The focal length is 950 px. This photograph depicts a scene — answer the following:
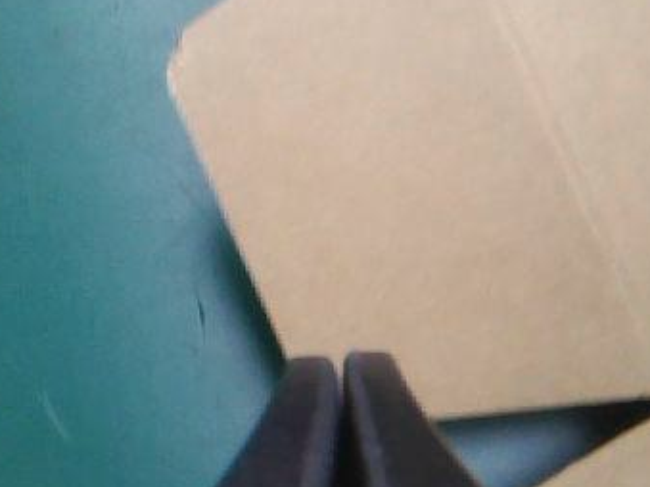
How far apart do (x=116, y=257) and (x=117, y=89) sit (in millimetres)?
66

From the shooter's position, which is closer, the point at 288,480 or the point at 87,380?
the point at 288,480

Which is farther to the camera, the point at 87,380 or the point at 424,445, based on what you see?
the point at 87,380

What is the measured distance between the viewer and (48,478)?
0.988 ft

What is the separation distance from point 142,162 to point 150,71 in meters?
0.037

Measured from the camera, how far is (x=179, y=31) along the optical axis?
1.171 ft

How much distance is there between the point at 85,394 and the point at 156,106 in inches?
4.16

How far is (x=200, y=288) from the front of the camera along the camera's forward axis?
32.4 cm

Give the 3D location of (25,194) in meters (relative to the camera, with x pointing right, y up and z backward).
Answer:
(-0.104, 0.017, -0.331)

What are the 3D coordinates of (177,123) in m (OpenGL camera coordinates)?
(-0.054, 0.044, -0.344)

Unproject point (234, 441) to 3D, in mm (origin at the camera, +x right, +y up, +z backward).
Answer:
(-29, -63, -309)

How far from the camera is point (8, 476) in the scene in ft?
0.985

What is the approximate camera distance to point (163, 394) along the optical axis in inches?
12.28

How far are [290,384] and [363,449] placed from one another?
1.6 cm

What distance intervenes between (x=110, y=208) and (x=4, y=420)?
7.7 cm

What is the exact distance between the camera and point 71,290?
0.321 m

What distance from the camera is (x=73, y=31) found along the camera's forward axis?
0.354m

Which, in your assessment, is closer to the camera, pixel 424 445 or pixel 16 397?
pixel 424 445

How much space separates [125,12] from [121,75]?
0.028m

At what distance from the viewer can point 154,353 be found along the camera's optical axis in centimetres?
31.6

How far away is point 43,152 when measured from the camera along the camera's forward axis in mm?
336
